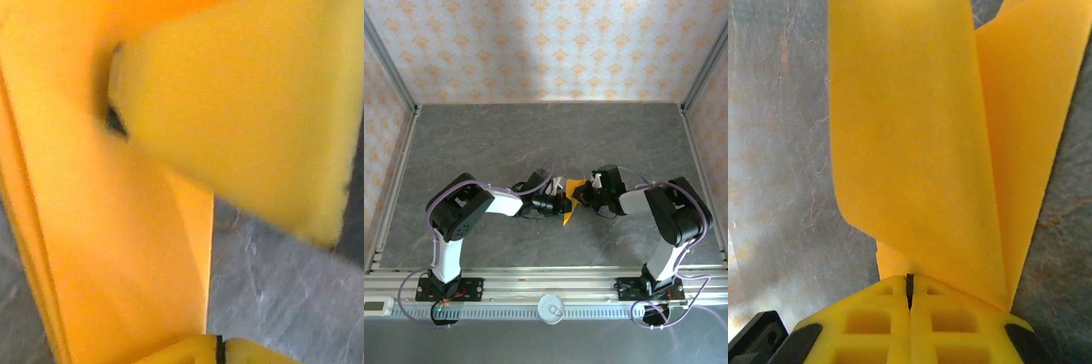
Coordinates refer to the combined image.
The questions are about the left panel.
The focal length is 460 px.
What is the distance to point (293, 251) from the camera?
0.410ft

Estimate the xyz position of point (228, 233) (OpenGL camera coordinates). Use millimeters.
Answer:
(11, -12, -104)

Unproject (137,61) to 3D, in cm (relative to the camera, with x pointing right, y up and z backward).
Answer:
(-0.6, 1.8, -6.9)

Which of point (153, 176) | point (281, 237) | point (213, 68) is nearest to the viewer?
point (213, 68)

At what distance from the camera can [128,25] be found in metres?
0.077

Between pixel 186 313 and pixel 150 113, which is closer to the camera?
pixel 150 113

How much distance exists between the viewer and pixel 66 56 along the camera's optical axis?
0.069m

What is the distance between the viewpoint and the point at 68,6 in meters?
0.069

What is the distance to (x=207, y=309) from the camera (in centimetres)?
10.0

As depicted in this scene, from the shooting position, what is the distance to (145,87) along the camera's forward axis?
68 millimetres

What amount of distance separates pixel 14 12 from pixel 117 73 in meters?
0.016

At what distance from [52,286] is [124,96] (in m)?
0.031

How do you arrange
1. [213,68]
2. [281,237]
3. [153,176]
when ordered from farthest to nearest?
[281,237] > [153,176] > [213,68]

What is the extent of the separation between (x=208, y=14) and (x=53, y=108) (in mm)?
26

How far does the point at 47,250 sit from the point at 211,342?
1.47 inches

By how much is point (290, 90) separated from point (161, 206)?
38mm

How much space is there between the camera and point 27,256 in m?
0.069

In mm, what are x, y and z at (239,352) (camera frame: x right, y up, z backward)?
(10, -31, -82)

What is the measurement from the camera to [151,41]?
0.067 meters

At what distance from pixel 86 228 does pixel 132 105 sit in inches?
0.81

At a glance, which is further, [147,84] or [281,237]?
[281,237]

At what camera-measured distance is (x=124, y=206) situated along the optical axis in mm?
79

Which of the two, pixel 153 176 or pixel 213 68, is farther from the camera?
pixel 153 176
